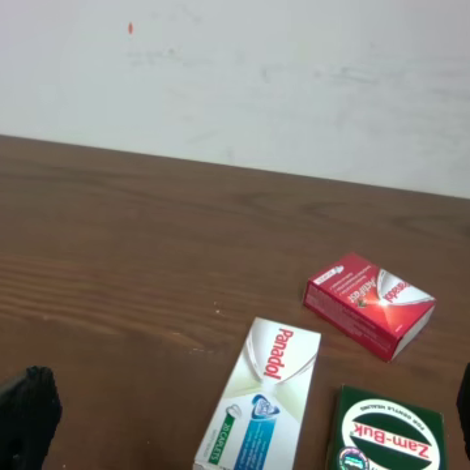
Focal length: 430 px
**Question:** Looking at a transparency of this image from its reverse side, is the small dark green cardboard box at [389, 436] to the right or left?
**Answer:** left

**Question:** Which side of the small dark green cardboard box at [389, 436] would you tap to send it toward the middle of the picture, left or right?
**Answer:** right

